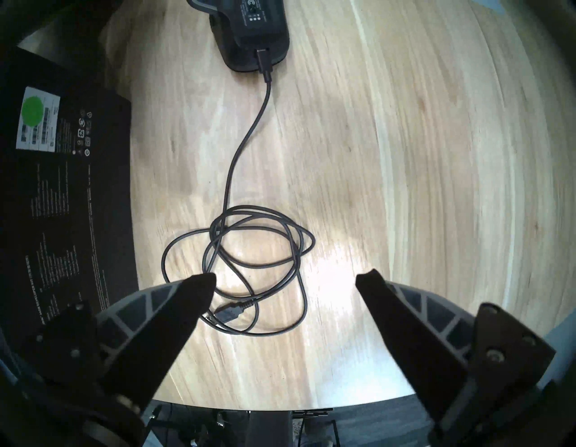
(1) distance from the USB plug seen at [228, 311] to the mouse seen at [249, 35]?
(a) 0.244 m
(b) 0.768 m
(c) 0.433 m
(d) 0.137 m
Solution: (a) 0.244 m
(2) What's the depth to the USB plug seen at [228, 311]?
(a) 0.339 m
(b) 0.131 m
(c) 0.211 m
Solution: (c) 0.211 m
(3) Which is at less depth: the mouse seen at [249, 35] or pixel [376, 217]?
(a) pixel [376, 217]
(b) the mouse seen at [249, 35]
Solution: (b) the mouse seen at [249, 35]
(4) How far away does pixel [309, 45] sit from the point where this was shot?
(a) 0.184 m
(b) 0.369 m
(c) 0.092 m
Solution: (a) 0.184 m
(5) From where this photo was taken, how far away is pixel [295, 204]?
(a) 0.743 m
(b) 0.203 m
(c) 0.388 m
(d) 0.106 m
Solution: (b) 0.203 m
